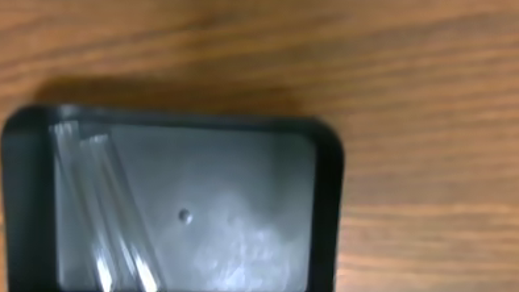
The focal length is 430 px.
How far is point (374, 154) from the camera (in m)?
0.275
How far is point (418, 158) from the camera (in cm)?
27.6
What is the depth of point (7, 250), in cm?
23.1
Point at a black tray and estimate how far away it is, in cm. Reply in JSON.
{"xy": [241, 172], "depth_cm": 27.2}
